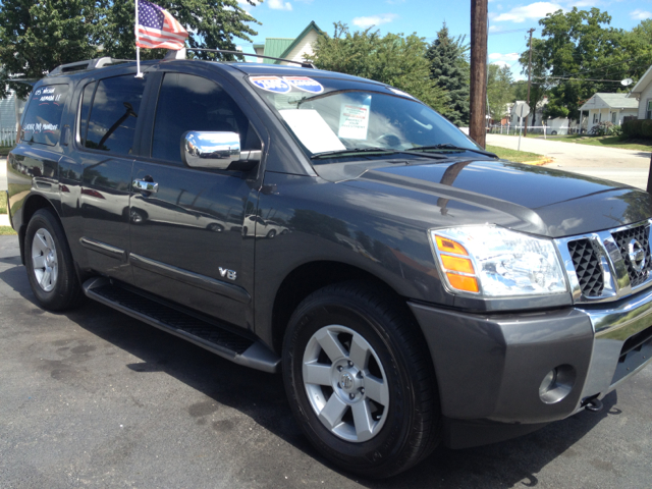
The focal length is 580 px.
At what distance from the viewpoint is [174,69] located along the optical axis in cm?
364

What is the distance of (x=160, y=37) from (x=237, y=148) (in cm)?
298

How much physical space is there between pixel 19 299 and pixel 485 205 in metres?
4.62

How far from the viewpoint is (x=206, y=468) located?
2658 millimetres

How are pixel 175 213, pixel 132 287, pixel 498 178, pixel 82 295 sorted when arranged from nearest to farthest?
pixel 498 178
pixel 175 213
pixel 132 287
pixel 82 295

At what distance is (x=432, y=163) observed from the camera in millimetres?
3113

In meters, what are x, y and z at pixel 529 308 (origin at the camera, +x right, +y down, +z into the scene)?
(0.75, 0.24, 2.14)

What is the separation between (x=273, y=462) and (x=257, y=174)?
1399 mm

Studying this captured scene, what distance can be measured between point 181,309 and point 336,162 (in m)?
1.41

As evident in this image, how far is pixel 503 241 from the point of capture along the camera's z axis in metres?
2.20

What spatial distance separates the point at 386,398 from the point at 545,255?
0.85 meters

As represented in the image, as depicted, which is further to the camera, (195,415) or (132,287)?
(132,287)

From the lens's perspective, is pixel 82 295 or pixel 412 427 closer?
pixel 412 427

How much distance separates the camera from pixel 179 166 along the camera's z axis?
3393 mm

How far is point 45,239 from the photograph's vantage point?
475 cm

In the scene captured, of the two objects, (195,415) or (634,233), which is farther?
(195,415)

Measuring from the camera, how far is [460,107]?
4050 centimetres

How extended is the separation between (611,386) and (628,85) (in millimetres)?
80180

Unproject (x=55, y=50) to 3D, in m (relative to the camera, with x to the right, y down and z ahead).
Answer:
(-11.96, -8.58, 25.62)

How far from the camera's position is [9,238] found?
815cm

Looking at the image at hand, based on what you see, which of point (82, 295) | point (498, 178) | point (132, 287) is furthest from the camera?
point (82, 295)

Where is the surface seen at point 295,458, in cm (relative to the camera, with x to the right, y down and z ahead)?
(-14, 102, 275)

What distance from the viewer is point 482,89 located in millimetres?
8977
